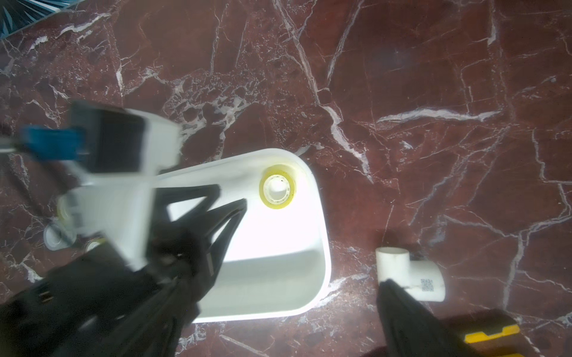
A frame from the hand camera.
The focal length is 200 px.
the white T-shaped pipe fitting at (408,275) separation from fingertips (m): 0.187
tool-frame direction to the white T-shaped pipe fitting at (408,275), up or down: down
